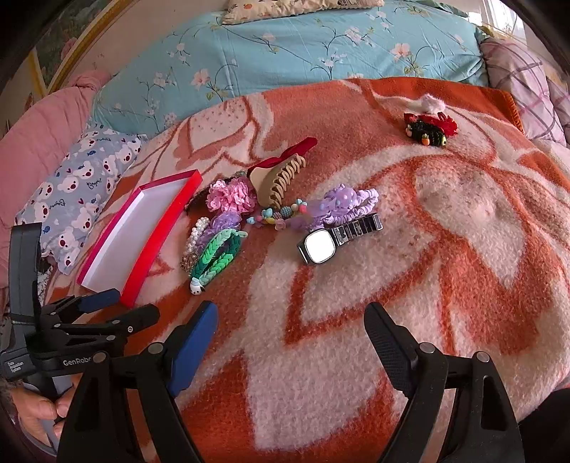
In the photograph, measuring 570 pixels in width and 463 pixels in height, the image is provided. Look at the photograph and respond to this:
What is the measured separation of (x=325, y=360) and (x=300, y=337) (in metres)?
0.027

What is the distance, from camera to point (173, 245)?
0.311 metres

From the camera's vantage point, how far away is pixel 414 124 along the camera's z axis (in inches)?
10.99

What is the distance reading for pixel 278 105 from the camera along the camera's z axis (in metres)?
0.471

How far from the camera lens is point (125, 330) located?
12.1cm

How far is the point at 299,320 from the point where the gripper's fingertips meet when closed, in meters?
0.040

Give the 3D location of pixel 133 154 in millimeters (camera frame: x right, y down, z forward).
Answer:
(-560, -323, 595)

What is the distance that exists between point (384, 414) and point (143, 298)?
309mm

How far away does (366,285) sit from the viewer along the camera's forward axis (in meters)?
0.163

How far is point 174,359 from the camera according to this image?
2.54 inches

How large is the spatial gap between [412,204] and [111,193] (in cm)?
81.0

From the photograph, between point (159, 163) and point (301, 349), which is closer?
point (301, 349)

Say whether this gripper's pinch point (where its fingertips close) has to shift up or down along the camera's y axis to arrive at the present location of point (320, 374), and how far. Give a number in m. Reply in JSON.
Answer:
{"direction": "down", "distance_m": 0.053}

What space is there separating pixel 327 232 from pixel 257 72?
1.776 ft

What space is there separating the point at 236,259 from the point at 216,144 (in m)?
0.370

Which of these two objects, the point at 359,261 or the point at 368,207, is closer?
the point at 359,261

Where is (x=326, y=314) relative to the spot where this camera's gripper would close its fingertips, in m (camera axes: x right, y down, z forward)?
(0.027, 0.016, 0.029)

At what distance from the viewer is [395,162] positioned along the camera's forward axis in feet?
0.856

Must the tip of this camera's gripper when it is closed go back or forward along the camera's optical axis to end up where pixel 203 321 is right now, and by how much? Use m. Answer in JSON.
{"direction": "back", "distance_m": 0.037}

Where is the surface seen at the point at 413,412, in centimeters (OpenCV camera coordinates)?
(3.6, 4.8, 4.1)

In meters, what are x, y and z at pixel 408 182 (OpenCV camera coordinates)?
(0.147, -0.077, 0.236)

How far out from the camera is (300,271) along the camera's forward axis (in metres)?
0.197

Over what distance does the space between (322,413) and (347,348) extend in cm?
5.0

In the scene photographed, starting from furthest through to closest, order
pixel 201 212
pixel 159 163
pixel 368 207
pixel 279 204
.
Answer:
1. pixel 159 163
2. pixel 201 212
3. pixel 279 204
4. pixel 368 207

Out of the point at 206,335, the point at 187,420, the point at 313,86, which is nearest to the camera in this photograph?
the point at 206,335

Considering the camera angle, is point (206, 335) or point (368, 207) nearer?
point (206, 335)

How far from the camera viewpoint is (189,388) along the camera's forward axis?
0.147m
